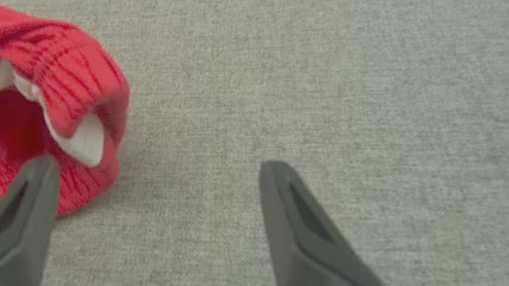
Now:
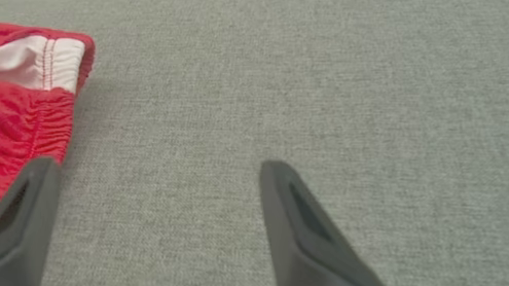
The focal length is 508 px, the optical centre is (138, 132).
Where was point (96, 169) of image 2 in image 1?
hidden
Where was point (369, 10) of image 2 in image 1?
out of view
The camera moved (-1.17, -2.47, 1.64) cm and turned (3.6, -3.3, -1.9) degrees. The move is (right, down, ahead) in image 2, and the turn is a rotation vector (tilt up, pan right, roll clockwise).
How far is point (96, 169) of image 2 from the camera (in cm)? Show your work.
In image 1: hidden, so can't triangulate
Depth by eye ≈ 19.4 cm
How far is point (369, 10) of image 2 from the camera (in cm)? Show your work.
In image 1: out of view, so can't triangulate
Depth by eye ≈ 25.4 cm
